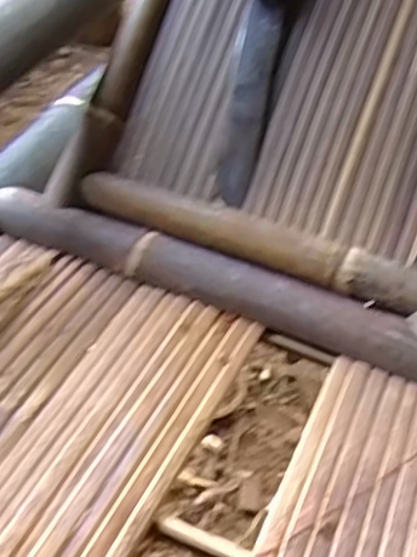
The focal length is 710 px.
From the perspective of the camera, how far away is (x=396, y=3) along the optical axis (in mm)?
643

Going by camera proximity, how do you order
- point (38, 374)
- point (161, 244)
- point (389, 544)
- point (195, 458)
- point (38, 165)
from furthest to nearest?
point (195, 458)
point (38, 165)
point (161, 244)
point (38, 374)
point (389, 544)

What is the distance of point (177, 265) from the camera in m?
0.621

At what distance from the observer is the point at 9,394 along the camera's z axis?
1.778 feet

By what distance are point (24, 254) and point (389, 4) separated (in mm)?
410

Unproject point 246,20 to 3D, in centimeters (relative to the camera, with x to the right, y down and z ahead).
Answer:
(3.6, -24.5, 66.3)

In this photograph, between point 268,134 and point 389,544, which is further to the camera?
point 268,134

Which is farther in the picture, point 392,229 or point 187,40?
point 187,40

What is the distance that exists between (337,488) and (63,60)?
114.8cm

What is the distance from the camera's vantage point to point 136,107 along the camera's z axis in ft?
2.281

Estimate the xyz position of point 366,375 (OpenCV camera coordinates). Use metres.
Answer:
(0.127, 0.077, 0.566)

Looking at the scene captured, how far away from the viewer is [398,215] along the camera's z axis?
23.98 inches

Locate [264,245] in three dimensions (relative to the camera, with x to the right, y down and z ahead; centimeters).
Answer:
(5.0, -2.9, 62.3)

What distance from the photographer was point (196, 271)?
617 mm

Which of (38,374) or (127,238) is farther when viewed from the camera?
(127,238)

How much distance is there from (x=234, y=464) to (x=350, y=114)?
45.1cm

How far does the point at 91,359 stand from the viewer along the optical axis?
0.569 metres

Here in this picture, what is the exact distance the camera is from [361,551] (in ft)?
1.522

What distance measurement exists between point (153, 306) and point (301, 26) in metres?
0.297

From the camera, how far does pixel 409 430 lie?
1.734 ft

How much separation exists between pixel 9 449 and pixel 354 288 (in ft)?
0.978

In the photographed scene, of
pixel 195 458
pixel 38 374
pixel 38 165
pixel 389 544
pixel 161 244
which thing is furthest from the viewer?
pixel 195 458

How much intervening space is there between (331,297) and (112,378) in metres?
0.192
